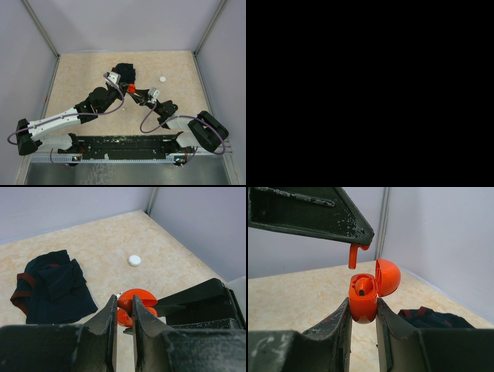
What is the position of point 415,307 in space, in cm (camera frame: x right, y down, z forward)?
(15.4, 9.8, 55.8)

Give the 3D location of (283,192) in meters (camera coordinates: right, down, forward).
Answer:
(-0.056, -0.056, 0.101)

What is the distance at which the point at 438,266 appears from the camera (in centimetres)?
68.1

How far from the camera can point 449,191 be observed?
1.914ft

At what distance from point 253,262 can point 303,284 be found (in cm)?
23.8

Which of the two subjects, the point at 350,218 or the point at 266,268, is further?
the point at 266,268

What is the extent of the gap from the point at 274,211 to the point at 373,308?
0.094m

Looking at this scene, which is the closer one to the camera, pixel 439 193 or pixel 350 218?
pixel 350 218

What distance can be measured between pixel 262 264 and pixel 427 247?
709mm

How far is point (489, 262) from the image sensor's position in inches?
20.48

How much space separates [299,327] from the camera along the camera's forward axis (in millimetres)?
417

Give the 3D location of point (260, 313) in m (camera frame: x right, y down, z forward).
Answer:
(-0.311, 0.096, 0.443)

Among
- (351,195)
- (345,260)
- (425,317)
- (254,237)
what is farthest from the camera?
(345,260)

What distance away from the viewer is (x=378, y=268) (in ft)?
0.397

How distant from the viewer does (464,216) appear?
55.7 centimetres

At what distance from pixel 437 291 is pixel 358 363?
1.551 feet

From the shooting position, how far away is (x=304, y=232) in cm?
10.9

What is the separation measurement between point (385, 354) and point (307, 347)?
0.176 feet

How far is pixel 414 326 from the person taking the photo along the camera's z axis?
36.9 centimetres

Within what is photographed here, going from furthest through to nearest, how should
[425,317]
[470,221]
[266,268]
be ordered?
1. [266,268]
2. [470,221]
3. [425,317]

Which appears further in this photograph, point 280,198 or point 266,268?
point 266,268

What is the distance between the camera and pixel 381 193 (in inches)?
32.26

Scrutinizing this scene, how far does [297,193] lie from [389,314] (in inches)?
3.89
